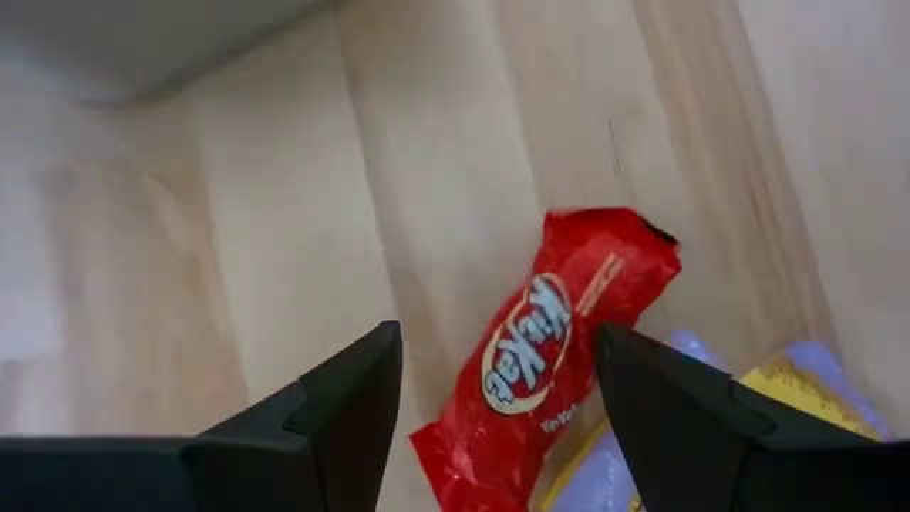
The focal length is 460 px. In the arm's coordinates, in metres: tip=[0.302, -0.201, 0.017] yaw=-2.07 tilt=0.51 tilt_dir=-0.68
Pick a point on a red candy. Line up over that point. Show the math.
Red candy: at (548, 354)
Going straight down, the gripper lands at: (499, 340)
Gap right in the picture ≈ 0.011 m
Gap up in the picture ≈ -0.003 m
Picture right, in the arm's axes = (cos(yaw), sin(yaw)) = (cos(-2.07), sin(-2.07)) = (-0.479, -0.878)
Picture up, in the arm's axes = (-sin(yaw), cos(yaw)) = (0.878, -0.479)
Move = gap right × picture right + gap up × picture up = 0.011 × (-0.479, -0.878) + (-0.003) × (0.878, -0.479) = (-0.008, -0.008) m
Goal = tip + move = (0.302, -0.201) + (-0.008, -0.008) = (0.294, -0.209) m
Length of the move = √((-0.008)² + (-0.008)²) = 0.011 m
Lined up already (within 0.02 m)? 0.011 < 0.02, so yes
